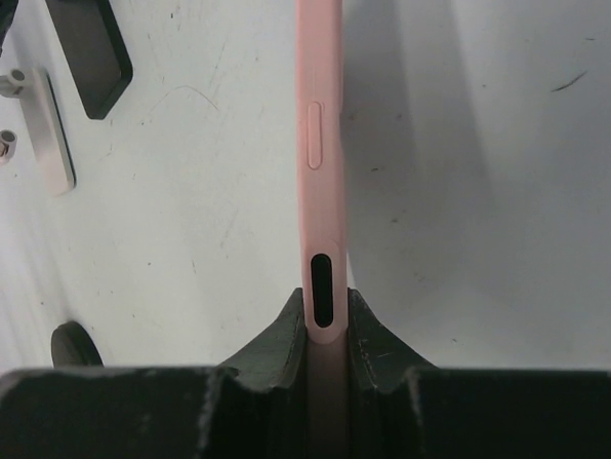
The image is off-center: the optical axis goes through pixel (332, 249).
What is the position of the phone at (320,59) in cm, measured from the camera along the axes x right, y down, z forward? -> (-0.3, -4.8, 10.2)
